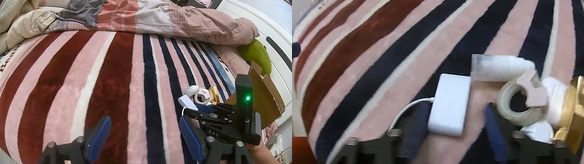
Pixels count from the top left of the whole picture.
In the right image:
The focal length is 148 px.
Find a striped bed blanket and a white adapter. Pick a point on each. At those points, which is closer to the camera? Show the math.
Striped bed blanket: pixel (431, 20), depth ≈ 19.4 cm
White adapter: pixel (450, 106), depth ≈ 11.3 cm
Comparison: 11.3 < 19.4
Closer: white adapter
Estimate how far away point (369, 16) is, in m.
0.222
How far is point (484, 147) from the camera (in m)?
0.101
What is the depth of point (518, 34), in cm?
16.5
